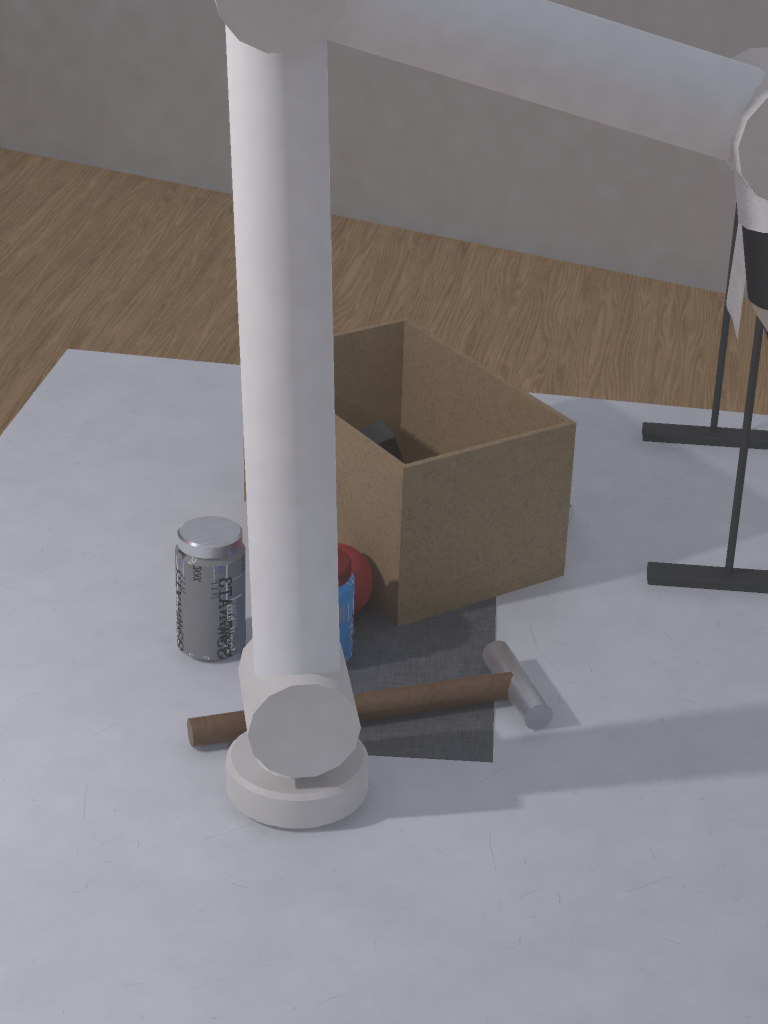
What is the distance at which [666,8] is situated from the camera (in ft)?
14.179

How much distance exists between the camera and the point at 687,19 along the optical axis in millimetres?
4311

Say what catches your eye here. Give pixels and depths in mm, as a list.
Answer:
- hammer (417,699): 1782 mm

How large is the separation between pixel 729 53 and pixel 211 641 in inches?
111.45

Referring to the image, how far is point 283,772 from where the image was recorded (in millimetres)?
1622

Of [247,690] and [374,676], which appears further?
[374,676]

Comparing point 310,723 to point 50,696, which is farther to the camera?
point 50,696

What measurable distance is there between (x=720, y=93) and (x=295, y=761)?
61.6 cm

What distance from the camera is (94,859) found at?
1602mm

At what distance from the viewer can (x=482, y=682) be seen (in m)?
1.801

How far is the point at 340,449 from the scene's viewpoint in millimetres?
1940

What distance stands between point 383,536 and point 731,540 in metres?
0.355

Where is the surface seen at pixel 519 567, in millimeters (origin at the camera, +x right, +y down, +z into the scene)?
(133, 55, 1985)

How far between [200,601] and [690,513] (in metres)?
0.596

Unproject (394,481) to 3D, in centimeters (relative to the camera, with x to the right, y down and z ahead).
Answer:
(1.0, -2.8, 186.6)

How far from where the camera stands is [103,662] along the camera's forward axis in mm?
1859

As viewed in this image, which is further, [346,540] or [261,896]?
[346,540]

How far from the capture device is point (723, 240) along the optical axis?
4481mm
